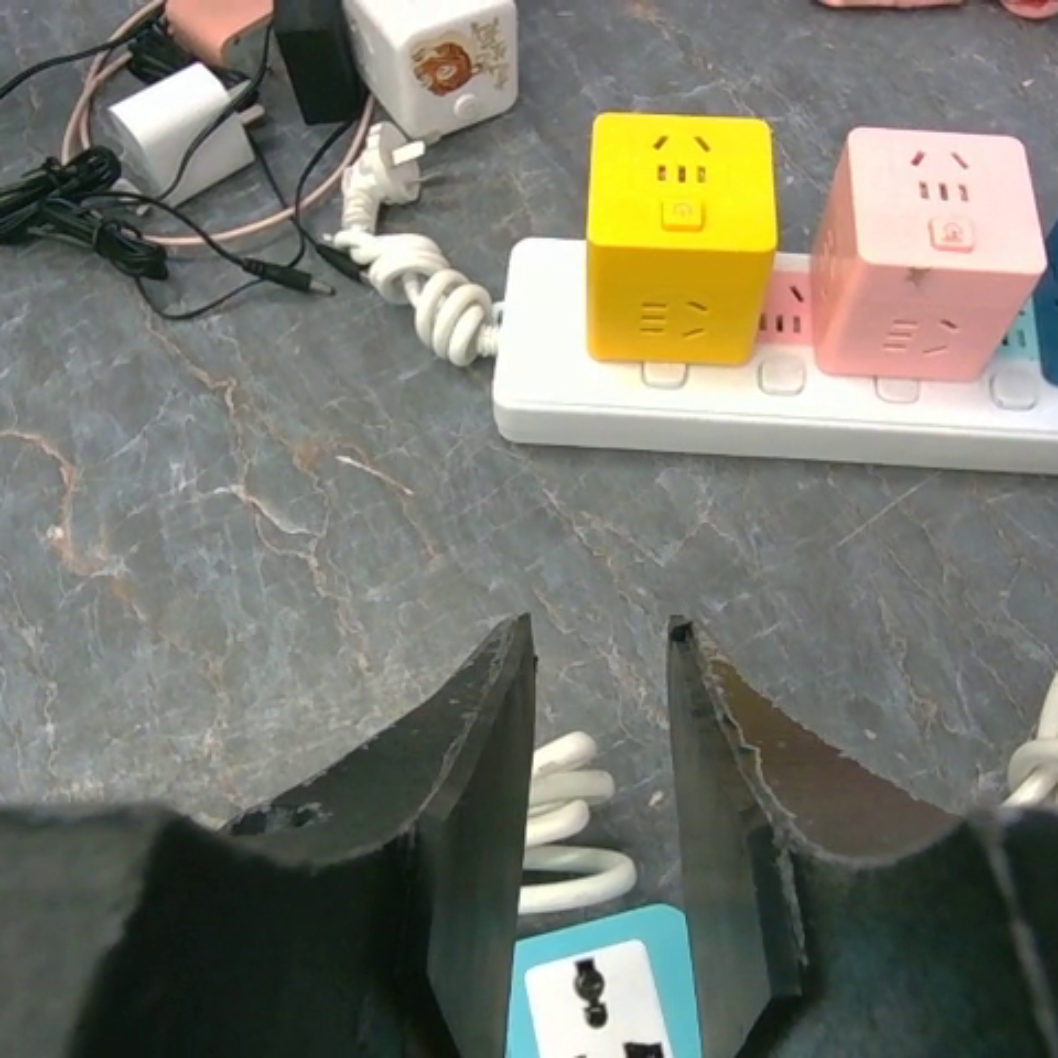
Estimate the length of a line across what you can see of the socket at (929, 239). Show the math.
Actual span ~ 8.1 cm
Opposite edges: (921, 380), (936, 134)
Span in pixels = sqrt((936 - 921)**2 + (380 - 134)**2) = 246 px
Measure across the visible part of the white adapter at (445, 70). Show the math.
Actual span ~ 6.6 cm
Opposite edges: (362, 70), (516, 70)
Span in pixels = 516 - 362 = 154 px
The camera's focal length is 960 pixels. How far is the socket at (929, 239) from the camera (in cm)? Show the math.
Depth = focal length * actual span / span in pixels = 960 * 8.1 / 246 = 31.6 cm
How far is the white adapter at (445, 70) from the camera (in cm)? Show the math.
Depth = focal length * actual span / span in pixels = 960 * 6.6 / 154 = 41.1 cm
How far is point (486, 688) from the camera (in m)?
0.110
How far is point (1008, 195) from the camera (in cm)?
30.1
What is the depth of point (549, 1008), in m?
0.251
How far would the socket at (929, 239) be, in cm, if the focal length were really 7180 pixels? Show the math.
Depth = focal length * actual span / span in pixels = 7180 * 8.1 / 246 = 236.4 cm
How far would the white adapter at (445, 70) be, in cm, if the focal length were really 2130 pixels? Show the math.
Depth = focal length * actual span / span in pixels = 2130 * 6.6 / 154 = 91.3 cm
